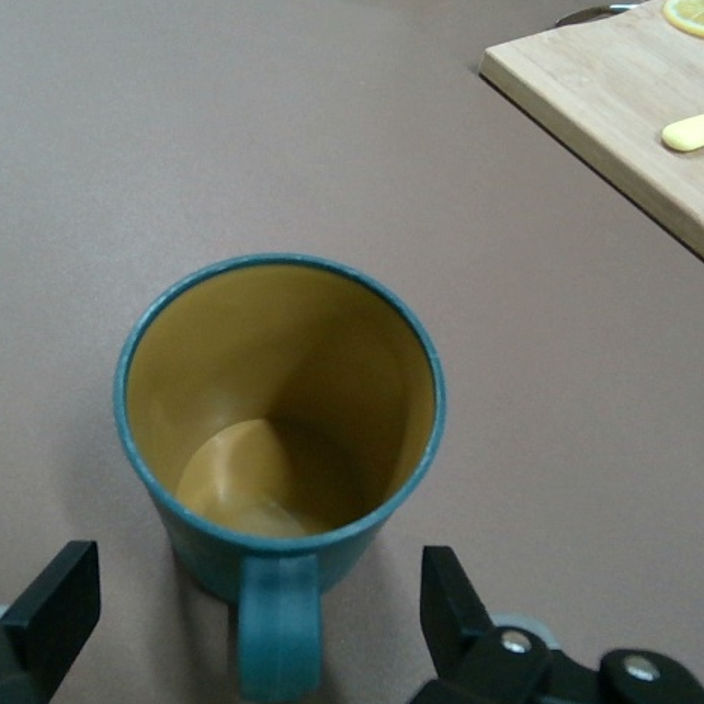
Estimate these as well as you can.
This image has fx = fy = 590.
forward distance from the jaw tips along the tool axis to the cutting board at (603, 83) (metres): 0.232
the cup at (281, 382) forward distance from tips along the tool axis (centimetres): 6.4
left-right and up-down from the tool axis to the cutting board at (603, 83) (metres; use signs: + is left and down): -0.208, -0.221
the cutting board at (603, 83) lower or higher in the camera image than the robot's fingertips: higher
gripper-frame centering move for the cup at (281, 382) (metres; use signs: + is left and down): -0.004, -0.048
